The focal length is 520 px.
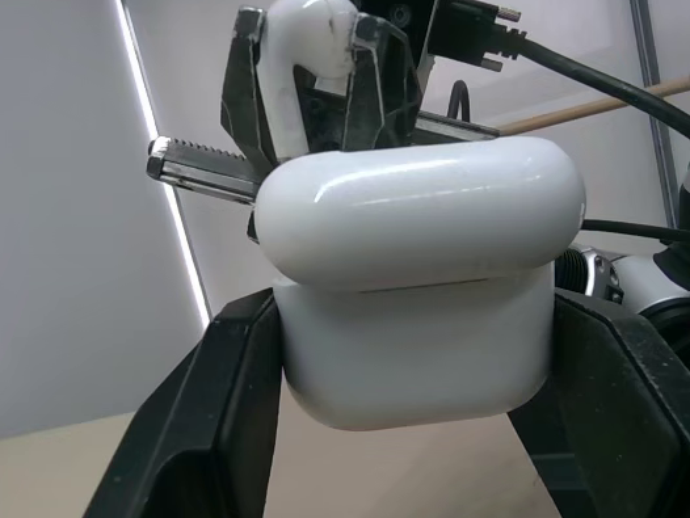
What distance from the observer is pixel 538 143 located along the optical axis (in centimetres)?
7.8

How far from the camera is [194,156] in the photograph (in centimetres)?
13.4

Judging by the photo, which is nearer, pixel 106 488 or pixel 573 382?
pixel 106 488

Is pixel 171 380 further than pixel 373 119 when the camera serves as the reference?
No

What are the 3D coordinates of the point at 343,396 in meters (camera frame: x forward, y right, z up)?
(0.089, 0.000, -0.024)

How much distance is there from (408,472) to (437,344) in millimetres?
358

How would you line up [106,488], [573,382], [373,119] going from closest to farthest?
1. [106,488]
2. [573,382]
3. [373,119]

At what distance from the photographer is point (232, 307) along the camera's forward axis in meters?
0.089

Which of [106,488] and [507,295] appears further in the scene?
[507,295]

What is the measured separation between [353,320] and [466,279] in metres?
0.020

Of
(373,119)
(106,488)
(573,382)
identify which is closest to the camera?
(106,488)

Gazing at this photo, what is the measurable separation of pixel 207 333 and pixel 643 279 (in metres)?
0.290

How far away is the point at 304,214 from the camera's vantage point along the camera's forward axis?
0.074 metres

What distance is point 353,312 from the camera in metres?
0.086

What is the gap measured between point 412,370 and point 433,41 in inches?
5.06

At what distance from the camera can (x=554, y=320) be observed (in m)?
0.092

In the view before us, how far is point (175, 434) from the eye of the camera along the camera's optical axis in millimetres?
61

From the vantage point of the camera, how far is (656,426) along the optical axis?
0.195 ft

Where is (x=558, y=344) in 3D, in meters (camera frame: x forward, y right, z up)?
(0.091, 0.039, -0.016)

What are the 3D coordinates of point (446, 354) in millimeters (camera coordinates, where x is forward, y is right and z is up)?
(87, 17, -16)

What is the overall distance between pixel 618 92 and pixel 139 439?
0.632 feet

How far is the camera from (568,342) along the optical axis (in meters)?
0.086
